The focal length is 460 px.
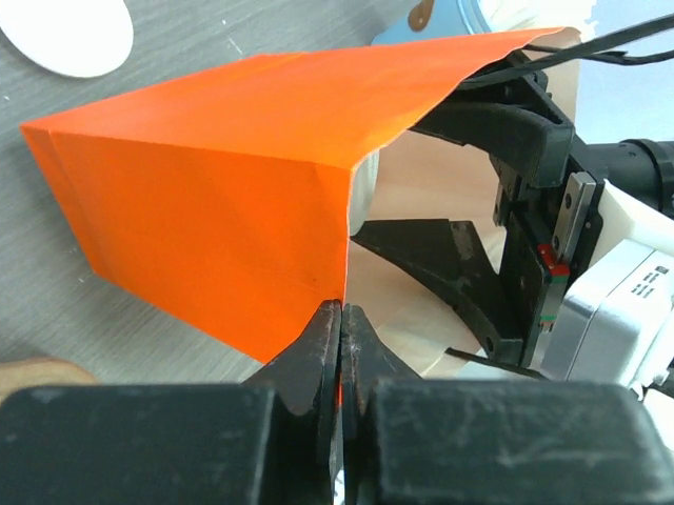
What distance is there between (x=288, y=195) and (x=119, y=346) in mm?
266

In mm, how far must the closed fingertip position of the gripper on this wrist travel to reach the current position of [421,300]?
118

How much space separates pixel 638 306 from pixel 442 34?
450mm

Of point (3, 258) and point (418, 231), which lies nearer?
point (418, 231)

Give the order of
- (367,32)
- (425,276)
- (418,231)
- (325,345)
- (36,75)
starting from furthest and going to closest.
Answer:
(367,32) → (36,75) → (418,231) → (425,276) → (325,345)

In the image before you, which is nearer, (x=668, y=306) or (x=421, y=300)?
(x=668, y=306)

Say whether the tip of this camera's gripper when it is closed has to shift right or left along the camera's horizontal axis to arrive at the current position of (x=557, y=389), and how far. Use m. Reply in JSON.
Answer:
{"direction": "right", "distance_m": 0.016}

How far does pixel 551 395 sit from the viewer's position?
3.4cm

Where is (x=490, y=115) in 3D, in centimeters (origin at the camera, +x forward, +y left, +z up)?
(17.4, -5.9, 5.3)

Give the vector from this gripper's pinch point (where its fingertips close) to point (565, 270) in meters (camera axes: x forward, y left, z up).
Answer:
(0.033, -0.092, 0.011)

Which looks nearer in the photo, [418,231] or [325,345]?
[325,345]

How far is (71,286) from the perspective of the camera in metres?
0.327

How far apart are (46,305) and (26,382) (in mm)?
89

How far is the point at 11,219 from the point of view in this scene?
1.022 ft

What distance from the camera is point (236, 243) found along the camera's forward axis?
17.1 cm

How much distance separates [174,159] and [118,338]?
0.732ft

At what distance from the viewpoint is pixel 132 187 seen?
206 mm

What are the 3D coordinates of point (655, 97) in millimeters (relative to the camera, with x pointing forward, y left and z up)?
(637, -456, 222)

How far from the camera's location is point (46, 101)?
13.29 inches

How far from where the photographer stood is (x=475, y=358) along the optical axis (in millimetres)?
218

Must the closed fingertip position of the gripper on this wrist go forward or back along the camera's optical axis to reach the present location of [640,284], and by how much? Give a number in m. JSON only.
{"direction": "back", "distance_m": 0.020}

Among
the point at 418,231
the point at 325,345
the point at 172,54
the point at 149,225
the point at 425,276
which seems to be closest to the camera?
the point at 325,345

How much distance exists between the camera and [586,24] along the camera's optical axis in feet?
1.501

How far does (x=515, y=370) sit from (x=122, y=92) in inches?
14.08

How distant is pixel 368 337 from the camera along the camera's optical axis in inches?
4.24

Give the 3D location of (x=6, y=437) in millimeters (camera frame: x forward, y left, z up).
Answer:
(32, 23, -13)

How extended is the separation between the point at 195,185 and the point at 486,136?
4.47 inches
